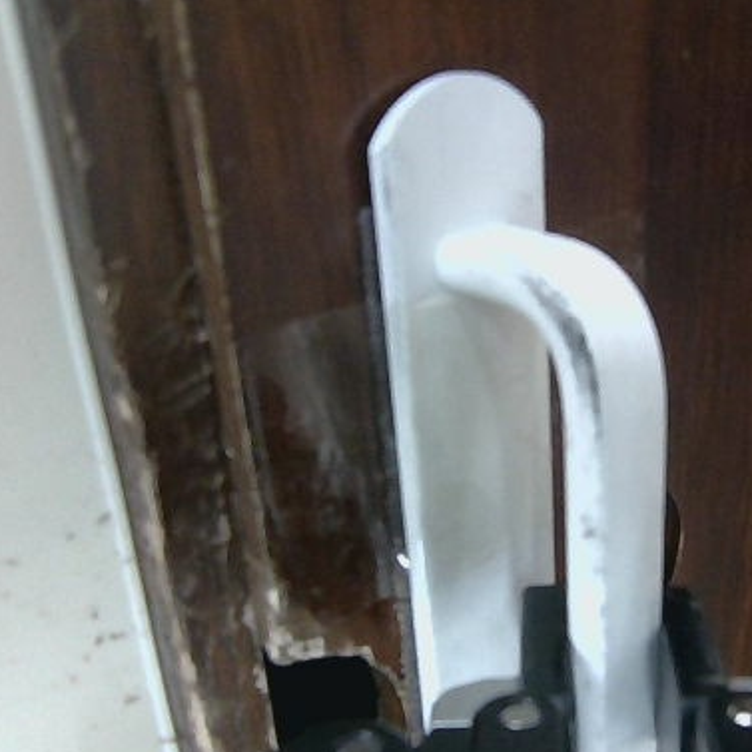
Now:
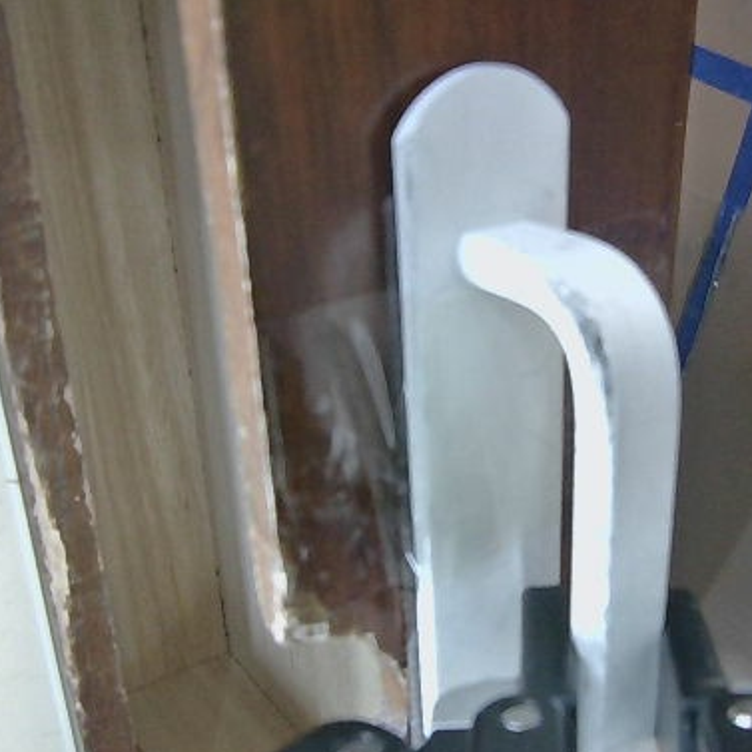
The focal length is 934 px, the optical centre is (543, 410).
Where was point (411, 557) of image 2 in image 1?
moved
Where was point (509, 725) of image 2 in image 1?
moved
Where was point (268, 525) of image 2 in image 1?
moved
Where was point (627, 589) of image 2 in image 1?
moved
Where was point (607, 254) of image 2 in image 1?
moved
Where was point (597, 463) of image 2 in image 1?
moved
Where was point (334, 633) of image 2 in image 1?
moved
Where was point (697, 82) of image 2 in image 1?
out of view
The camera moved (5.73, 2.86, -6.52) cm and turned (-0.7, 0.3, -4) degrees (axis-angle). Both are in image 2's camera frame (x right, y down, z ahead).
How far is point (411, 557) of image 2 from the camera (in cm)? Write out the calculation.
Match in image 1: it moved, so can't triangulate
Estimated depth ≈ 14.5 cm
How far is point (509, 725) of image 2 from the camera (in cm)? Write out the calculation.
Match in image 1: it moved, so can't triangulate
Estimated depth ≈ 10.9 cm
